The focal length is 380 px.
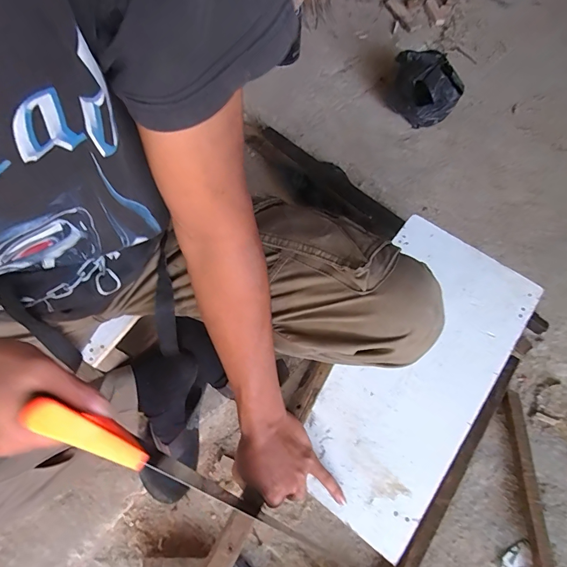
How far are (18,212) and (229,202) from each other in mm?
138

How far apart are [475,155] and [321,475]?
32.95 inches

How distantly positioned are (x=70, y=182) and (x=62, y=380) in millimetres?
150

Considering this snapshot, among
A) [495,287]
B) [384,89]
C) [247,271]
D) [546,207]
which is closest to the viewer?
[247,271]

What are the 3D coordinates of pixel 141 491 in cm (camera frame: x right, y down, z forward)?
(-25.9, 38.0, 68.9)

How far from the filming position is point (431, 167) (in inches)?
36.34

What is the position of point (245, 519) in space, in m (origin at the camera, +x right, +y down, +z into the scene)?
(-0.044, 0.273, 0.437)

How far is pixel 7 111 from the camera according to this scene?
172 mm

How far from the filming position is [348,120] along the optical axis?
1.01m

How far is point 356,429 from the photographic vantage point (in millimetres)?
494

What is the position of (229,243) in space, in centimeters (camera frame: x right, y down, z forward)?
(-4.4, -3.3, 31.1)

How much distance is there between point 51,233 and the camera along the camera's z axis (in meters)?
0.29

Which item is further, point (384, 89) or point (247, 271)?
point (384, 89)

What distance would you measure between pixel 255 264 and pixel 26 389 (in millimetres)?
199

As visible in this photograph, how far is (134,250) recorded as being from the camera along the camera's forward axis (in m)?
0.43

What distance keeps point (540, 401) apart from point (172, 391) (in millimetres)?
719

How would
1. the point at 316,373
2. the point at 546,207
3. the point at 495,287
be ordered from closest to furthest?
the point at 316,373 < the point at 495,287 < the point at 546,207

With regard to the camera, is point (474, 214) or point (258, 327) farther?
point (474, 214)

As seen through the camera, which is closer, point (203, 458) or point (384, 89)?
point (203, 458)

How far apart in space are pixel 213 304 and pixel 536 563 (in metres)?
0.72

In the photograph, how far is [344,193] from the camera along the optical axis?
902mm

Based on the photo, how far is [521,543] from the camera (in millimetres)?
656

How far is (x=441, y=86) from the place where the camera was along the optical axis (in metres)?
0.86
